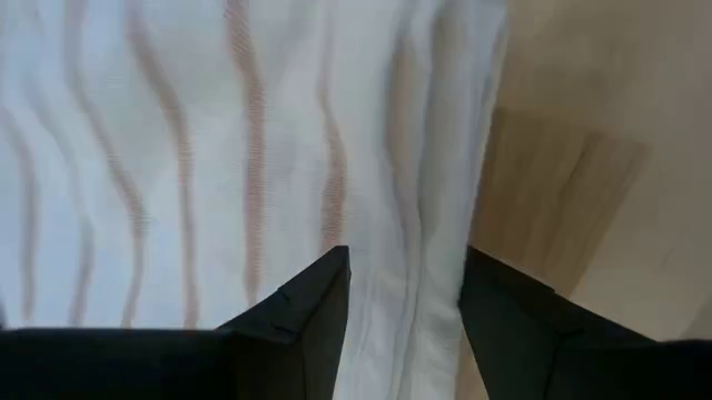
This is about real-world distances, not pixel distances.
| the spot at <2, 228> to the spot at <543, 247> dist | 25.3 cm |
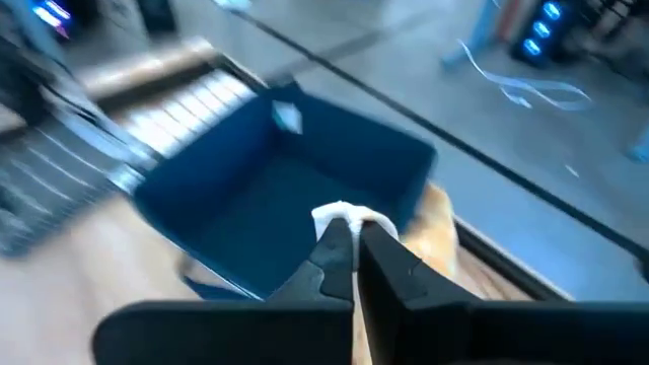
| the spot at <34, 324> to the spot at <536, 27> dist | 286.8 cm |
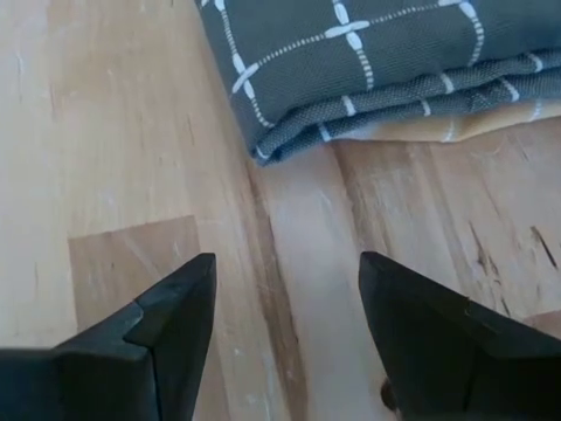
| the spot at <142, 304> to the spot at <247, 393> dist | 6.2 cm |
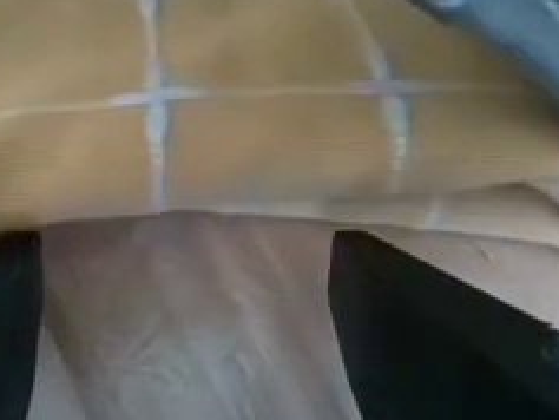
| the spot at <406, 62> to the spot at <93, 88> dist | 4.9 cm |
